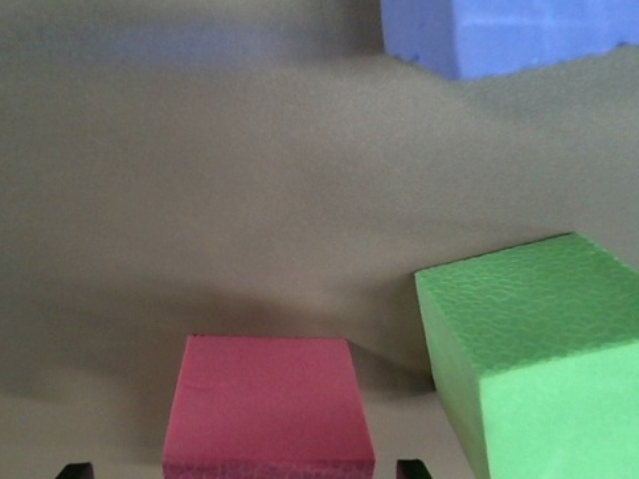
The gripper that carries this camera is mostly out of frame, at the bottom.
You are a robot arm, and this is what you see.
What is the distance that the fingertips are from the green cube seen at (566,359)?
Around 0.099 m to the green cube seen at (566,359).

